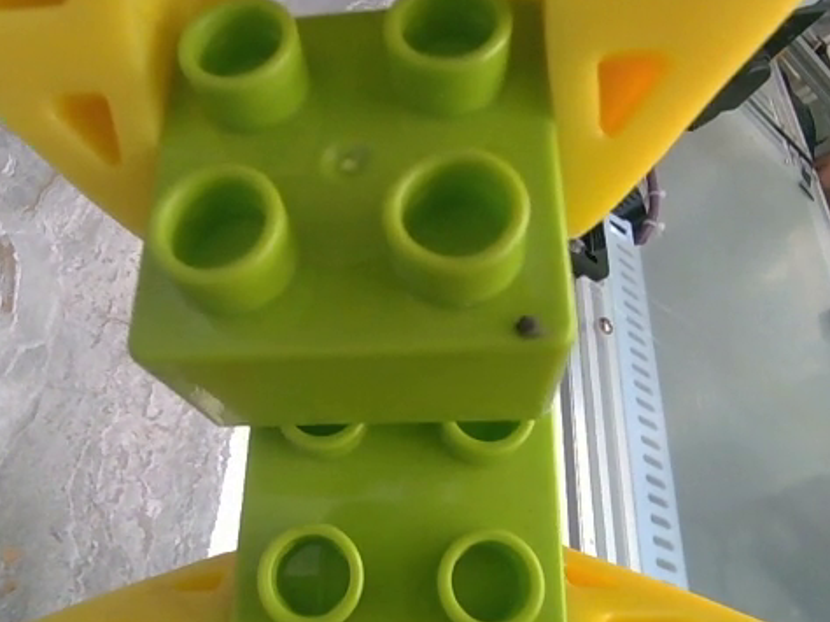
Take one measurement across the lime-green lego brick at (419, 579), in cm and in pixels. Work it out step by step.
Actual size ~ 3.0 cm
Endpoints: (235, 579), (561, 579)
Size in pixels = 561 - 235 = 326 px
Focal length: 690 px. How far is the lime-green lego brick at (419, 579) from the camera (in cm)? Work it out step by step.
Depth = focal length * actual size / size in pixels = 690 * 3.0 / 326 = 6.3 cm
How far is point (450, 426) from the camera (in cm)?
6.5
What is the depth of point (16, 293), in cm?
19.4
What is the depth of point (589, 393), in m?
0.357
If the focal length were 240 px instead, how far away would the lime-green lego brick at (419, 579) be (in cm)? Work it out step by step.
Depth = focal length * actual size / size in pixels = 240 * 3.0 / 326 = 2.2 cm
